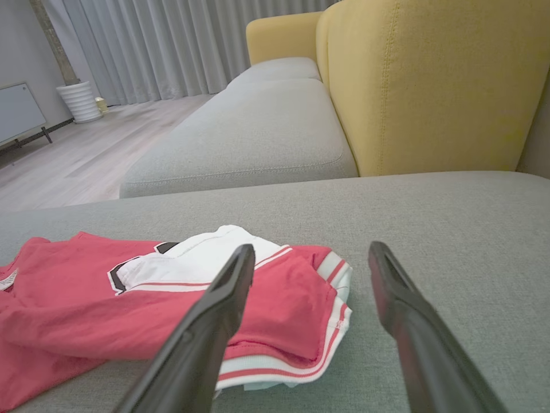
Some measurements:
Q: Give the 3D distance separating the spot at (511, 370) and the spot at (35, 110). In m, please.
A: About 3.32 metres
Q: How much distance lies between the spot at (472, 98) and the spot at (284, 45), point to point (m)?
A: About 2.52 metres
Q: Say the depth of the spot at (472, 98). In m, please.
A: About 0.46 metres
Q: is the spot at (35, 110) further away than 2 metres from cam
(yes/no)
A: Yes
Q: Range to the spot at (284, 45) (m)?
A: About 2.63 metres
